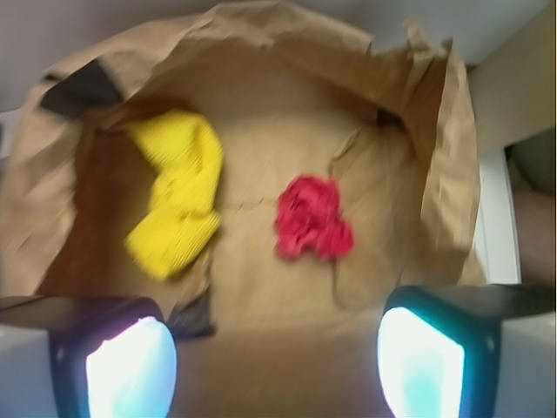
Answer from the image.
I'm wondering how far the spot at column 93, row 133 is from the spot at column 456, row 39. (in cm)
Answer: About 29.2 centimetres, straight-line.
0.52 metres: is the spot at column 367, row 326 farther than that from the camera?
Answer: no
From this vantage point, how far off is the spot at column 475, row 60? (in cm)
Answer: Roughly 22.9 centimetres from the viewpoint.
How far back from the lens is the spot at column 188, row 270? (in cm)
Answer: 21.7 centimetres, roughly.
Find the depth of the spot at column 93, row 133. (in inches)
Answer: Around 8.6 inches.
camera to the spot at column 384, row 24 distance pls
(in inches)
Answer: 7.6 inches from the camera.
